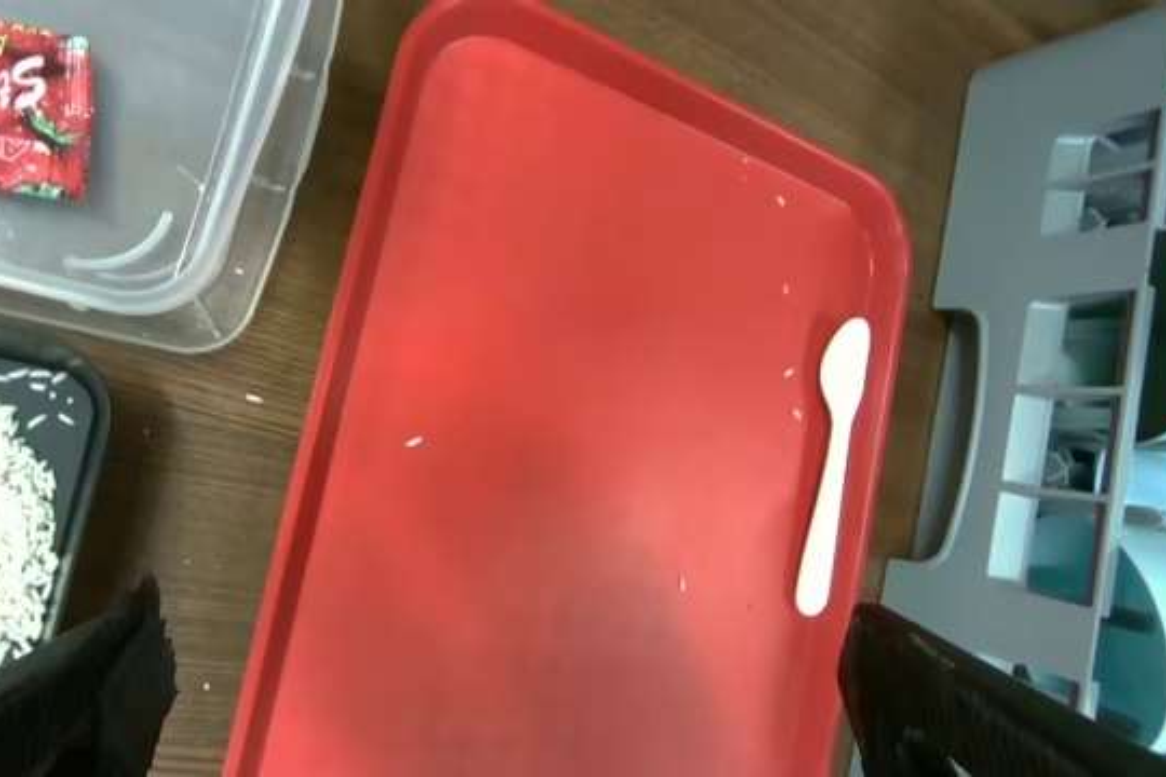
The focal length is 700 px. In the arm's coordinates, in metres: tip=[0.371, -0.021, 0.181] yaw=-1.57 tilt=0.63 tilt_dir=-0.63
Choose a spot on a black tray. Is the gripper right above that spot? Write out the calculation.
Black tray: at (9, 348)
Going straight down, the gripper lands at: (310, 494)
Gap right in the picture ≈ -0.099 m
Gap up in the picture ≈ 0.051 m
Picture right, in the arm's axes = (cos(yaw), sin(yaw)) = (cos(-1.57), sin(-1.57)) = (0.001, -1.000)
Picture up, in the arm's axes = (-sin(yaw), cos(yaw)) = (1.000, 0.001)
Move = gap right × picture right + gap up × picture up = -0.099 × (0.001, -1.000) + 0.051 × (1.000, 0.001) = (0.051, 0.099) m
New position = tip + move = (0.371, -0.021) + (0.051, 0.099) = (0.422, 0.078) m
Length of the move = √(0.051² + 0.099²) = 0.111 m
Lined up (within 0.02 m)? 0.111 ≥ 0.02, so no
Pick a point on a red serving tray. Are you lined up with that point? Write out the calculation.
Red serving tray: at (618, 257)
Going straight down, the gripper lands at: (310, 494)
Gap right in the picture ≈ 0.139 m
Gap up in the picture ≈ 0.105 m
Picture right, in the arm's axes = (cos(yaw), sin(yaw)) = (cos(-1.57), sin(-1.57)) = (0.001, -1.000)
Picture up, in the arm's axes = (-sin(yaw), cos(yaw)) = (1.000, 0.001)
Move = gap right × picture right + gap up × picture up = 0.139 × (0.001, -1.000) + 0.105 × (1.000, 0.001) = (0.105, -0.139) m
New position = tip + move = (0.371, -0.021) + (0.105, -0.139) = (0.476, -0.160) m
Length of the move = √(0.105² + (-0.139)²) = 0.174 m
Lined up (within 0.02 m)? 0.174 ≥ 0.02, so no
